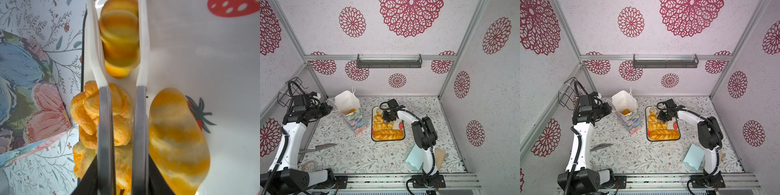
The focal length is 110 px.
Is pixel column 98, row 185 further away from the camera than pixel column 174, row 138?
A. Yes
B. No
B
Estimate the camera's range to pixel column 123, row 138.
A. 0.071 meters
B. 0.128 meters
B
Find the distance between pixel column 178, row 162 and the camera.
A. 0.108 meters
B. 0.342 meters
C. 0.159 meters
D. 0.233 meters
A
Which one is farther, camera-wise: pixel column 90, row 131 or pixel column 22, row 26?
A. pixel column 90, row 131
B. pixel column 22, row 26
B
What depth does the camera see pixel column 179, row 188 at?
A. 0.020 meters
B. 0.113 meters
C. 0.035 meters
D. 0.063 meters
B
I'd like to know the distance between pixel column 90, row 131 and pixel column 174, row 138.
A. 0.168 meters
B. 0.100 meters
B
